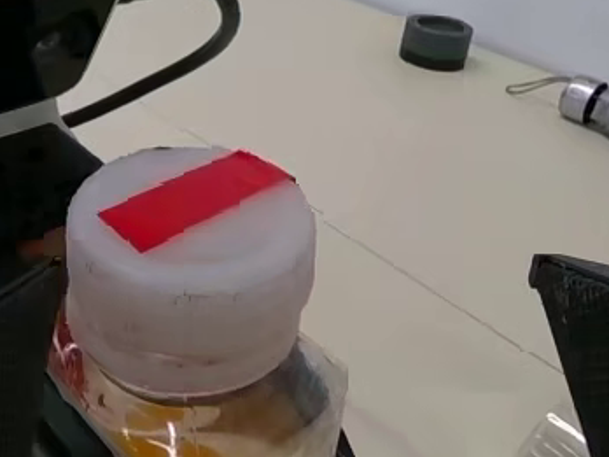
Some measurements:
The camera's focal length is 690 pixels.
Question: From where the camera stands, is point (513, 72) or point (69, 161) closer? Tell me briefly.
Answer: Point (69, 161), by the look of it.

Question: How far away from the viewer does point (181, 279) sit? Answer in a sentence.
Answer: That's 10 centimeters.

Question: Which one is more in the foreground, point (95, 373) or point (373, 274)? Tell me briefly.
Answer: Should be point (95, 373).

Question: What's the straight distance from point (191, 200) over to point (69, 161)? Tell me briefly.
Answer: Best guess: 6 centimeters.

